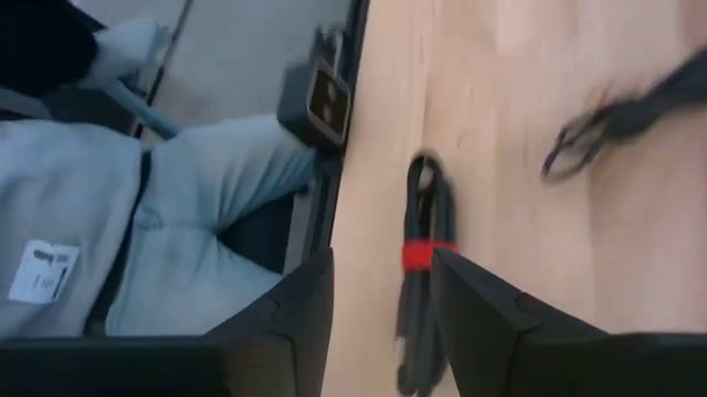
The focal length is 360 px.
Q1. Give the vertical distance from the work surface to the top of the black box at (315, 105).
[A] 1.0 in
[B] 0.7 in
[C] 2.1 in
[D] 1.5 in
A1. [C] 2.1 in

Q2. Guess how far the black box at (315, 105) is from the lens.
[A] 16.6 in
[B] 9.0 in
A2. [B] 9.0 in

